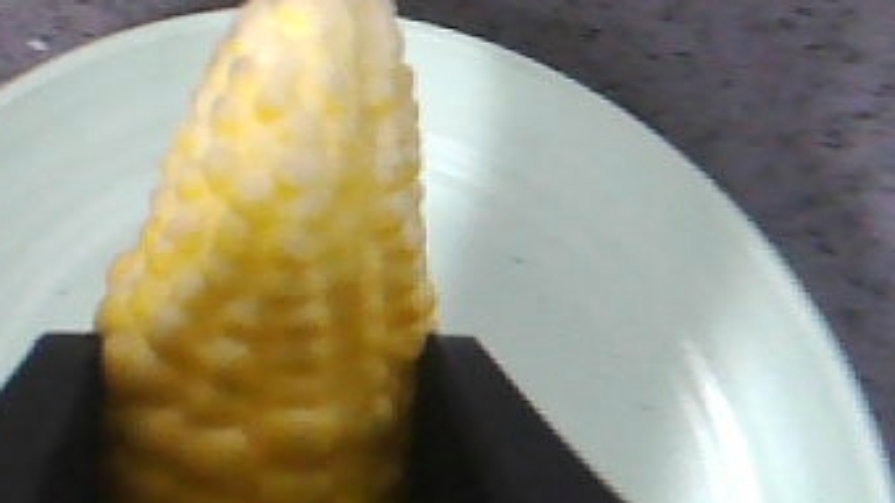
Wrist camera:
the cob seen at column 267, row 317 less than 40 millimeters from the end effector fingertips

Yes

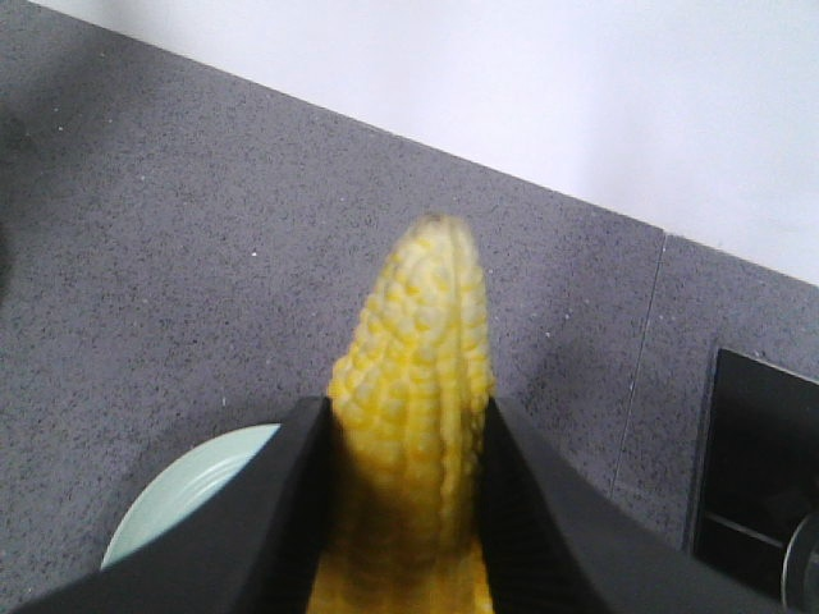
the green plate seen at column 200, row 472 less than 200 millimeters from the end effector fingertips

No

